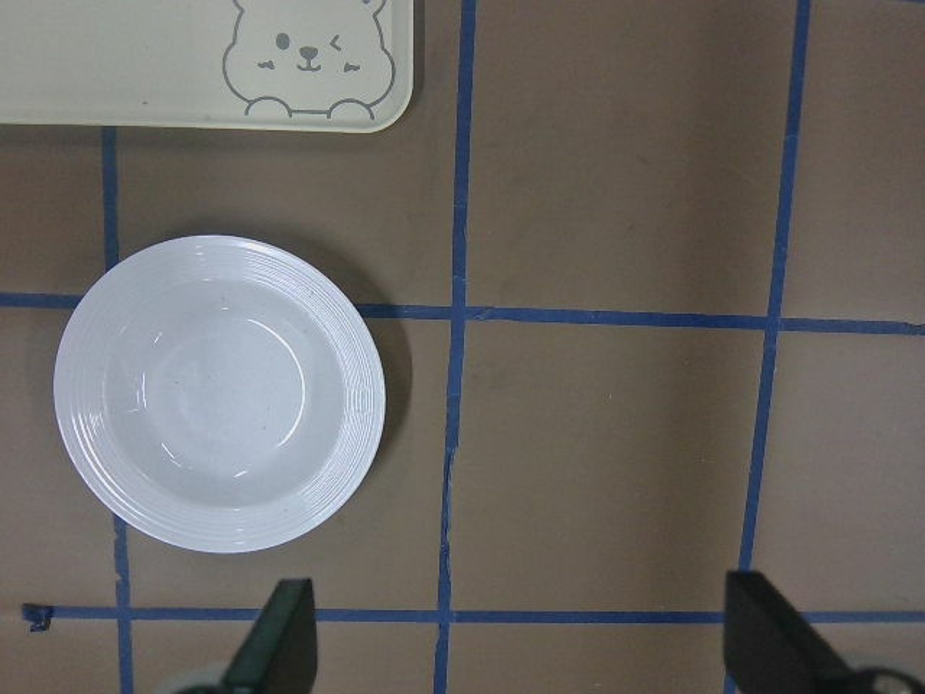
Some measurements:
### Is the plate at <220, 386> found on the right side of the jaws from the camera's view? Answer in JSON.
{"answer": false}

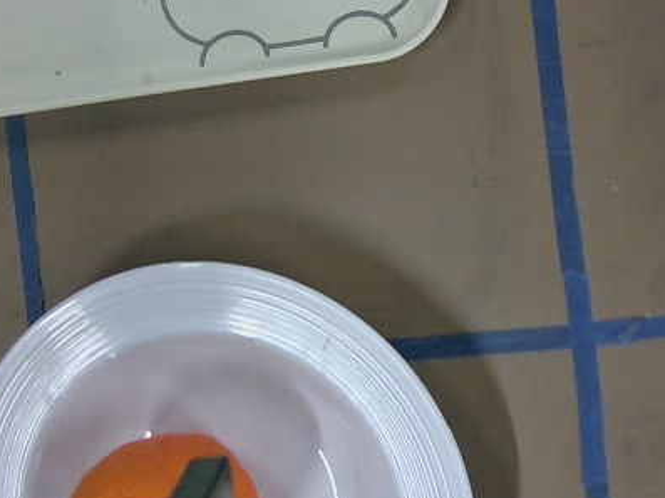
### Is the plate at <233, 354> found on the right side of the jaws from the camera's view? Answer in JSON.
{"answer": false}

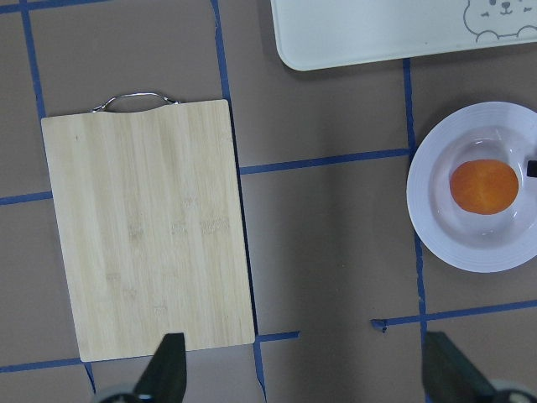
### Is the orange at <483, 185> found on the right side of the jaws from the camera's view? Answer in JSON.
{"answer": true}

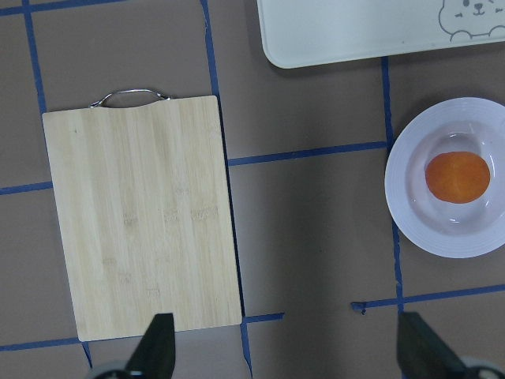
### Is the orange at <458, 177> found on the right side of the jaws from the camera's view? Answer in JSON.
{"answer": true}

